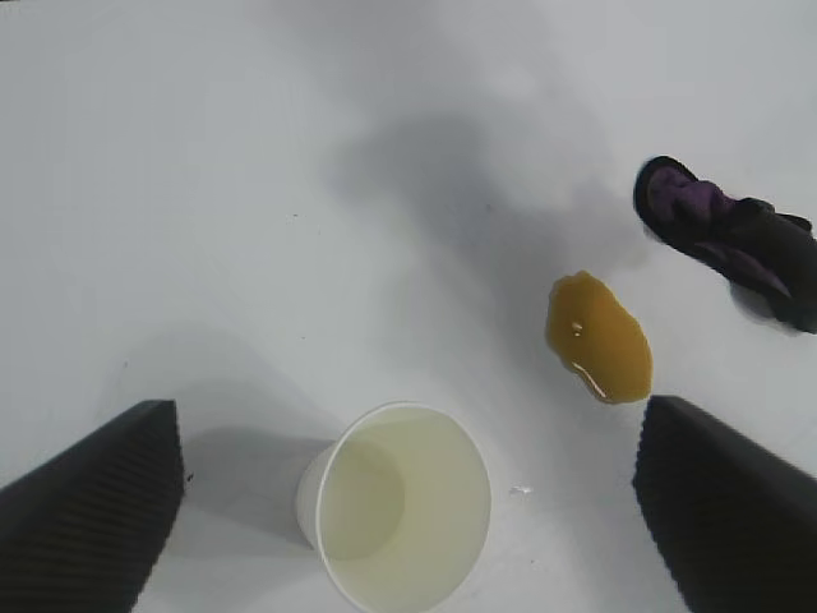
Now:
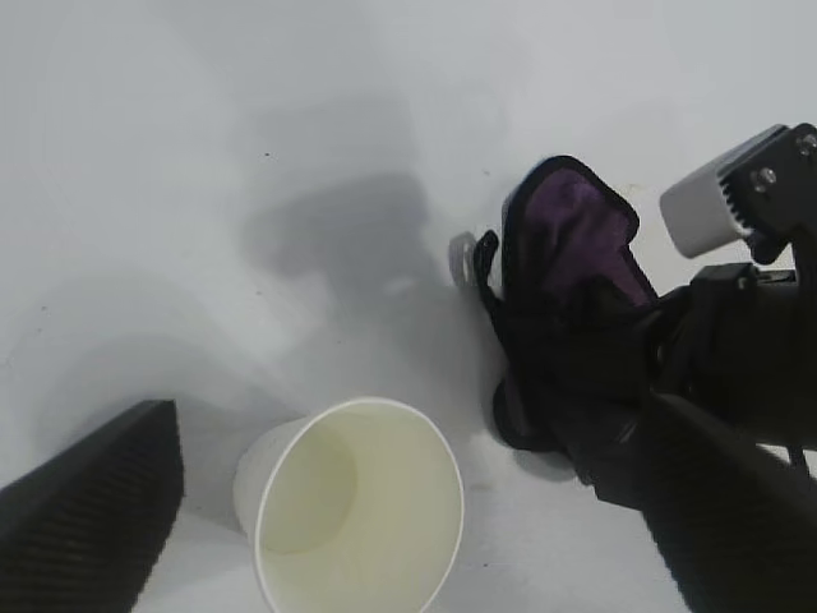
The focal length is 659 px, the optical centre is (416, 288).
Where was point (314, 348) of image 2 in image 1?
[352, 376]
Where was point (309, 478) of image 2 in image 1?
[361, 491]
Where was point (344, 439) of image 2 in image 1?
[387, 454]
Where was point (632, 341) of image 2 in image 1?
moved
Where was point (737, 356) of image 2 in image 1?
moved
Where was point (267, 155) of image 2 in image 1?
[292, 218]
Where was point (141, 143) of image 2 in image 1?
[187, 223]
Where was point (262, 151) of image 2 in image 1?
[287, 215]
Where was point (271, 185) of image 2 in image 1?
[298, 243]
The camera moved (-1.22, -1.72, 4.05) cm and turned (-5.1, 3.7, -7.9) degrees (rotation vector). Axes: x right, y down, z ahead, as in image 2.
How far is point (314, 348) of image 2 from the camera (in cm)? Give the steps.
Same point in image 1: (352, 376)
Lens distortion: small
Corrected for the turn = (352, 376) rotated by (5.1, -3.7, 7.9) degrees = (302, 305)
Parallax in y = 305 - 348 = -43 px
Pixels from centre = 305 - 288 = 17 px
Depth = (focal length * move down - pixels from centre * move ahead) / parallax = (659 * (-1.72) - 17 * 4.05) / (-43) = (-1133.48 - 68.85) / (-43) = -1202.33 / (-43) = 28.0 cm
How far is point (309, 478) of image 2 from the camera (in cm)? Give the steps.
Same point in image 1: (361, 491)
Lens distortion: small
Corrected for the turn = (361, 491) rotated by (5.1, -3.7, 7.9) degrees = (297, 418)
Parallax in y = 418 - 478 = -60 px
Pixels from centre = 418 - 288 = 130 px
Depth = (focal length * move down - pixels from centre * move ahead) / parallax = (659 * (-1.72) - 130 * 4.05) / (-60) = (-1133.48 - 526.5) / (-60) = -1659.98 / (-60) = 27.7 cm
